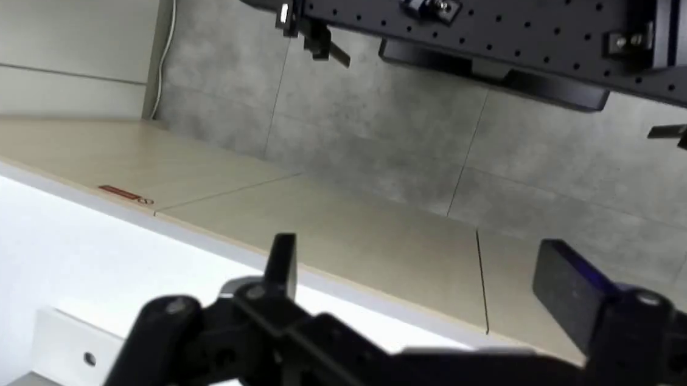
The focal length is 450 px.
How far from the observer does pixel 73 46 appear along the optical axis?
3.660ft

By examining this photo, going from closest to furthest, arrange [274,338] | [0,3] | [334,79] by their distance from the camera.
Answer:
[274,338] < [0,3] < [334,79]

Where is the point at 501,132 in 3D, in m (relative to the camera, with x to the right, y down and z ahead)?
(0.433, -0.165, 1.241)

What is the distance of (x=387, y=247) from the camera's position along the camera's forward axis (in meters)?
0.763

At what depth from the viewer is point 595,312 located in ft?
0.419

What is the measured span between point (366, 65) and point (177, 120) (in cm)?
66.8

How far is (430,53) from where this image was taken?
1227mm

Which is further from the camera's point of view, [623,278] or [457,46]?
[623,278]

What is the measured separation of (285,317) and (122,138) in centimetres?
113.9

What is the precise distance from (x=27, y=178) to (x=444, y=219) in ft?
2.951

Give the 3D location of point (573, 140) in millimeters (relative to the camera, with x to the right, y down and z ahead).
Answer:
(609, -138, 1199)

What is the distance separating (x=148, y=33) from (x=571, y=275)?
1.494 metres

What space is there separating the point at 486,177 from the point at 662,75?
2.703 ft

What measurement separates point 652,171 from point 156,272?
120.6 centimetres

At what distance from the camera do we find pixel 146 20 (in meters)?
1.348

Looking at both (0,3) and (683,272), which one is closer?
(0,3)

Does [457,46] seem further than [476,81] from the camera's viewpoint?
No

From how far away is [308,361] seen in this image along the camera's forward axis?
8.8 centimetres

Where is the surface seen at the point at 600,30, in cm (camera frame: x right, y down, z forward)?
(25.7, -16.3, 45.7)

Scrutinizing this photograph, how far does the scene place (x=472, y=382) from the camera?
0.088 metres

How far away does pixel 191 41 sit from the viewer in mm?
1458

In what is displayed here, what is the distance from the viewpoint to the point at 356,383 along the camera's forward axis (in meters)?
0.078

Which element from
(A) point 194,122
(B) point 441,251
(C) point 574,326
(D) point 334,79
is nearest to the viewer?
(C) point 574,326
